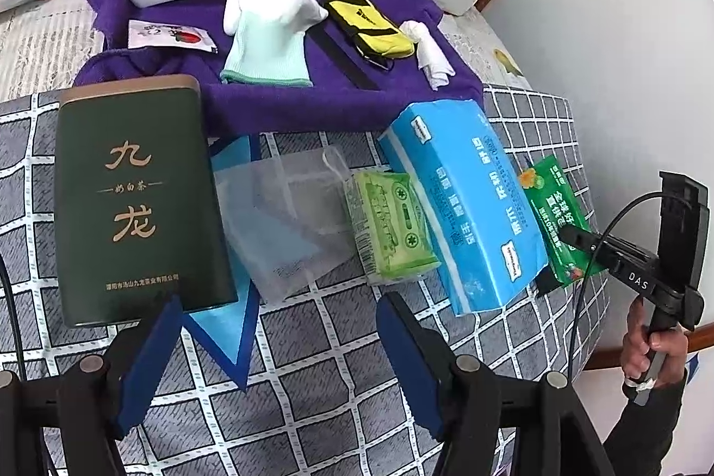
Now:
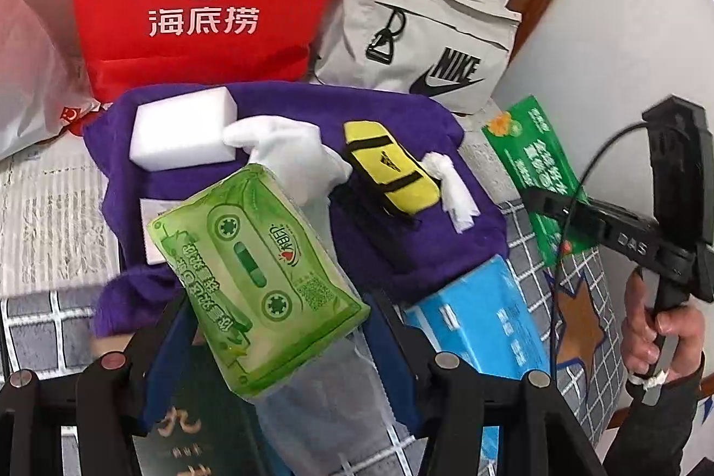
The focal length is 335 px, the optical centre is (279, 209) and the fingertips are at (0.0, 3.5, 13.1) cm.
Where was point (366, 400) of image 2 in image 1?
[337, 216]
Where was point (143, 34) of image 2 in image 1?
out of view
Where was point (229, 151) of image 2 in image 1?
out of view
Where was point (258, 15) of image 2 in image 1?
out of view
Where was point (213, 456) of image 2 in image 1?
[158, 195]
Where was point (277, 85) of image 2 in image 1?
out of view
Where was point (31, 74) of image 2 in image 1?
out of view
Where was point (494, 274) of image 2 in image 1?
[468, 109]
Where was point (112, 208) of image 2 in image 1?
[104, 18]
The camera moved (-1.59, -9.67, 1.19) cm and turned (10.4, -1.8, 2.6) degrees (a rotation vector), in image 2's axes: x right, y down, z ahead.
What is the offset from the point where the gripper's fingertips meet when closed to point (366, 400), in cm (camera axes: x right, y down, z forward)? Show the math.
Same point in image 1: (337, 216)
Lens distortion: too large to triangulate
Depth by eye ≈ 21.1 cm
Right of the camera ≈ 6.4 cm
Down from the camera ≈ 14.0 cm
From the fingertips = (right, down, depth) - fingertips = (6.4, 14.0, 21.1) - (0.0, 3.5, 13.1) = (6.4, 10.5, 8.0) cm
Between the fingers? no
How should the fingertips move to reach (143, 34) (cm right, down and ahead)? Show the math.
Same point in image 1: out of view, so can't triangulate
Depth by eye ≈ 24.5 cm
Right of the camera ≈ -11.8 cm
Down from the camera ≈ -15.2 cm
From the fingertips = (right, down, depth) - fingertips = (-11.8, -15.2, 24.5) - (0.0, 3.5, 13.1) = (-11.8, -18.7, 11.4) cm
Between the fingers? no
